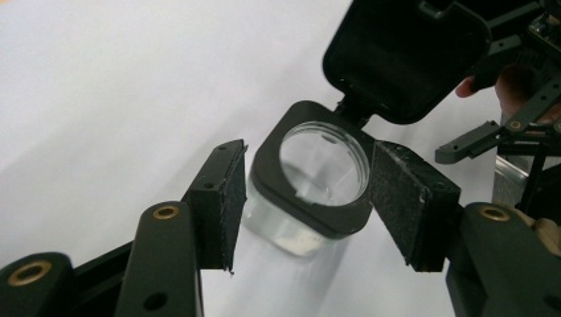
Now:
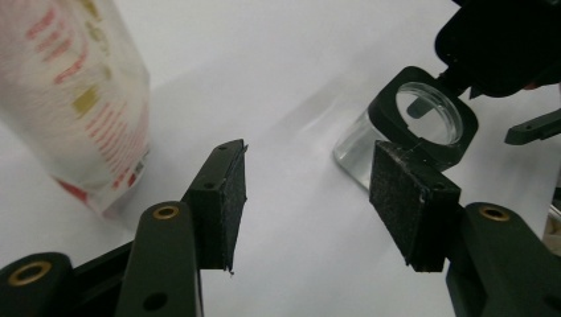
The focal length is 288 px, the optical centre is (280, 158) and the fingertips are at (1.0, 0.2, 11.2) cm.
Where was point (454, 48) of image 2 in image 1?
[347, 71]
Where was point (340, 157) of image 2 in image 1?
[247, 216]
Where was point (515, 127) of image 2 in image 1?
[442, 148]
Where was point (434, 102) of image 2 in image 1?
[336, 139]
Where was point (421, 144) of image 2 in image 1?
[316, 213]
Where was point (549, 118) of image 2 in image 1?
[476, 134]
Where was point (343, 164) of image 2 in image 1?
[250, 224]
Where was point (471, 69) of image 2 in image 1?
[371, 93]
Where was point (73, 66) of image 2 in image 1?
out of view
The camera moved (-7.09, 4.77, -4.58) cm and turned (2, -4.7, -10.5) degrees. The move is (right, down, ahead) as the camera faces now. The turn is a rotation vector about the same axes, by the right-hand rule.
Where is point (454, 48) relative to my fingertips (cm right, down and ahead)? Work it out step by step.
Match in image 1: (347, 71)
Lens distortion: small
Corrected for the turn = (347, 71) rotated by (-2, 4.7, 10.5) degrees = (386, 96)
Parallax in x = 386 - 454 = -68 px
Pixels from centre = 386 - 280 = 106 px
Depth = (focal length * move right - pixels from centre * move ahead) / parallax = (288 * (-7.09) - 106 * (-4.58)) / (-68) = (-2041.92 - (-485.48)) / (-68) = -1556.44 / (-68) = 22.9 cm
Right of the camera: about 14.0 cm
Down from the camera: about -8.9 cm
Offset = (right, down, depth) - fingertips = (14.0, -8.9, 22.9) - (1.0, 0.2, 11.2) = (13.0, -9.1, 11.7) cm
Between the fingers? no
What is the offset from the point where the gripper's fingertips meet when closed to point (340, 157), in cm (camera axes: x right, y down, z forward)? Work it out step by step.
Match in image 1: (247, 216)
Lens distortion: small
Corrected for the turn = (247, 216) rotated by (-2, 4.7, 10.5) degrees = (260, 221)
Parallax in x = 260 - 340 = -80 px
Pixels from centre = 260 - 280 = -20 px
Depth = (focal length * move right - pixels from centre * move ahead) / parallax = (288 * (-7.09) - (-20) * (-4.58)) / (-80) = (-2041.92 - 91.6) / (-80) = -2133.52 / (-80) = 26.7 cm
Right of the camera = (x - centre x) * depth / focal length = (340 - 280) * 26.7 / 288 = 5.6 cm
Down from the camera = (y - centre y) * depth / focal length = (157 - 158) * 26.7 / 288 = -0.1 cm
Offset = (right, down, depth) - fingertips = (5.6, -0.1, 26.7) - (1.0, 0.2, 11.2) = (4.6, -0.3, 15.5) cm
Between the fingers? no
